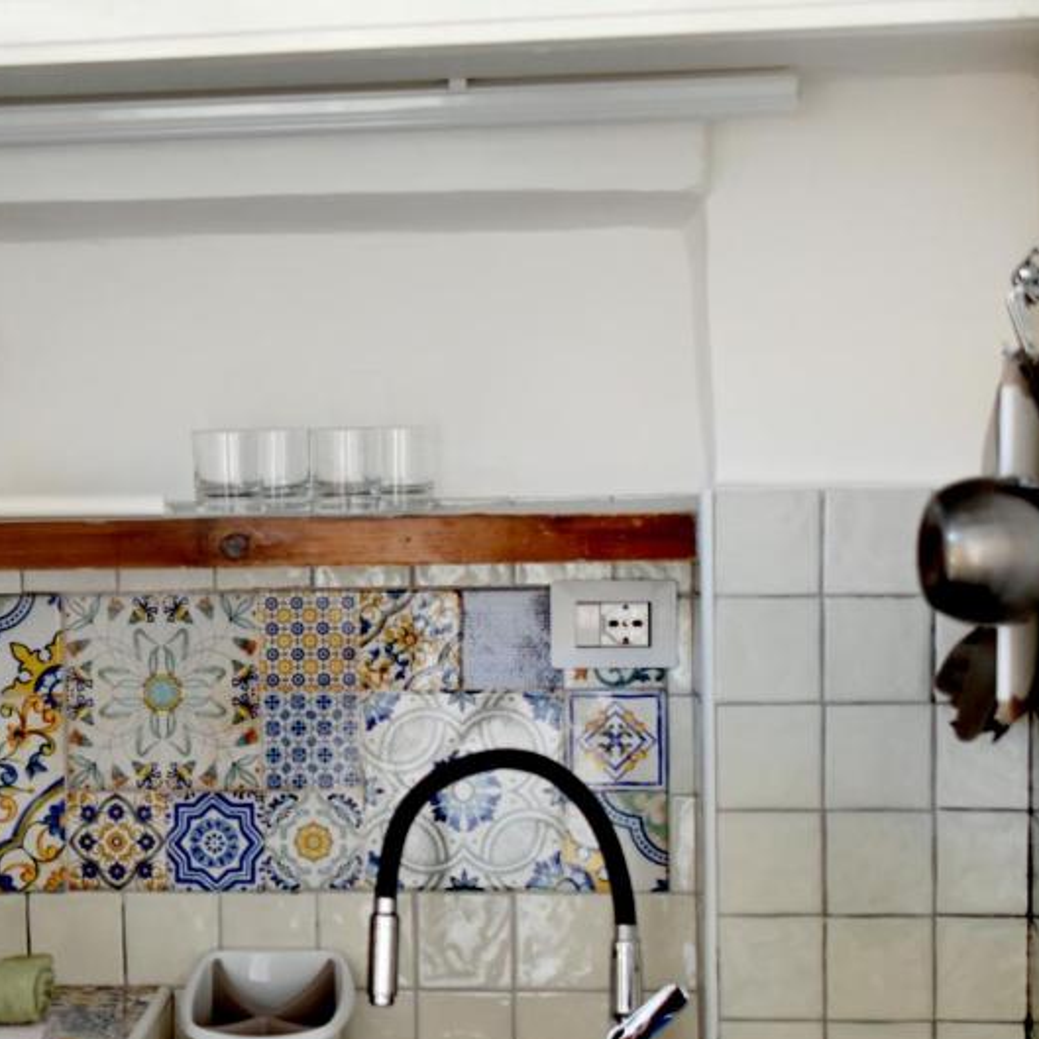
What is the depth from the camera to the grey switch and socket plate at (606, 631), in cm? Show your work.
Edge pixels: (549, 625), (677, 625)
Physical span parallel to the image plane ≈ 15.0 cm
Apparent span = 677 − 549 = 128 px
Focal length ≈ 2540 px
Distance from the camera = focal length × physical span / apparent span = 2540 × 15.0 / 128 = 297.7 cm
